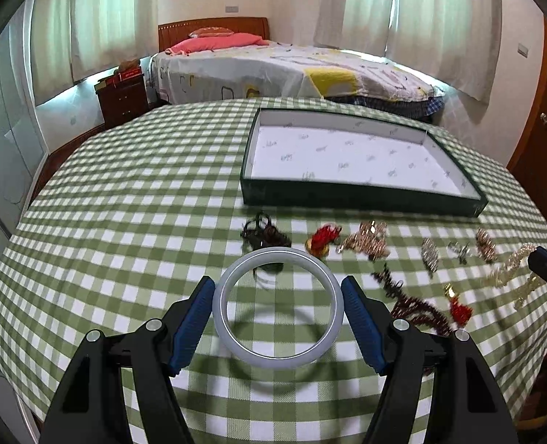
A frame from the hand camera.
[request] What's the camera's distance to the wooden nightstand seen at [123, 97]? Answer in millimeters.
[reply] 1430 mm, roughly.
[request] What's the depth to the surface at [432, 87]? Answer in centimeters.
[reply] Estimated at 105.4 cm.
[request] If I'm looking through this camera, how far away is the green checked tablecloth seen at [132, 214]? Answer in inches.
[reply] About 8.6 in.
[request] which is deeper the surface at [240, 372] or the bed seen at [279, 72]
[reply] The bed seen at [279, 72].
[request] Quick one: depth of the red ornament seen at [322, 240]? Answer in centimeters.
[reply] The depth is 18.5 cm.
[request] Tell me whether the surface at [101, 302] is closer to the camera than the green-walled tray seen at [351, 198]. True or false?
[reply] true
